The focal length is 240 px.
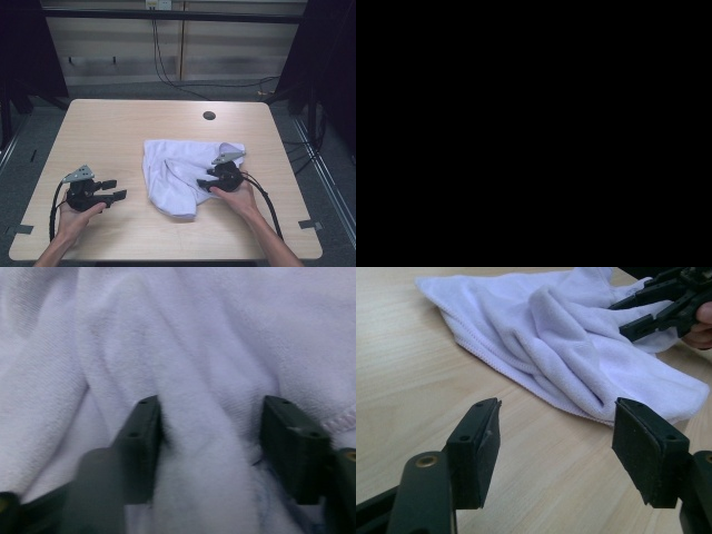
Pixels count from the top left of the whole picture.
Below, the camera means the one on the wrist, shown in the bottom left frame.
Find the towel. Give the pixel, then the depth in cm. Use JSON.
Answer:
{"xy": [206, 434], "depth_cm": 8.6}

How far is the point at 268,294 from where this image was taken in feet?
0.45

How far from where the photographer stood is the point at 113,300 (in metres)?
0.13

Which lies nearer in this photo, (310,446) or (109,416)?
(310,446)

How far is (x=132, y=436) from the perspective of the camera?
0.242 feet

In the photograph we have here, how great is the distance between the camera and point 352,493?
54mm

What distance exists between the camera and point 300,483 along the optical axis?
71 mm

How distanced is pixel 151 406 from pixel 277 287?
0.348 feet

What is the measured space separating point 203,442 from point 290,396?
5.0cm

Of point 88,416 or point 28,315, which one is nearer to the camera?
point 88,416

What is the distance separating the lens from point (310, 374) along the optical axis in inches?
4.00

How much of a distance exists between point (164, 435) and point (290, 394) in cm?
6.0

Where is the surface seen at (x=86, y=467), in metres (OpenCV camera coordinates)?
(-0.024, 0.018, 0.065)

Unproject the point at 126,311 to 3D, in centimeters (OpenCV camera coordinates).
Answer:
(-2.7, -4.7, 12.8)

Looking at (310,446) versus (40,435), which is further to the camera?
(40,435)

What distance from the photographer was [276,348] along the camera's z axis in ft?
0.37

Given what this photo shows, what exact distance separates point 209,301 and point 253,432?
0.269 feet

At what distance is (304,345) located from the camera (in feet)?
0.37
